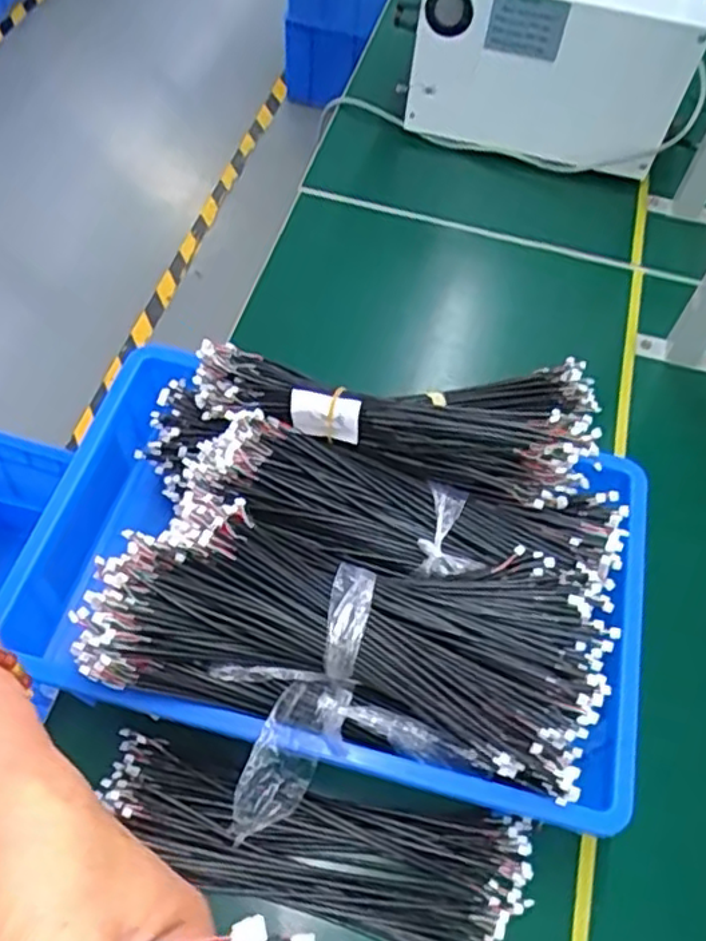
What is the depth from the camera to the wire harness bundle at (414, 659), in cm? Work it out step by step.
Opposite edges: (96, 565), (604, 697)
Actual size parallel to the image plane ≈ 34.6 cm
Size in the image = √((604 - 96)² + (697 - 565)²) = 525 px
Focal length ≈ 750 px
Distance = focal length · actual size / size in the image = 750 · 34.6 / 525 = 49.4 cm
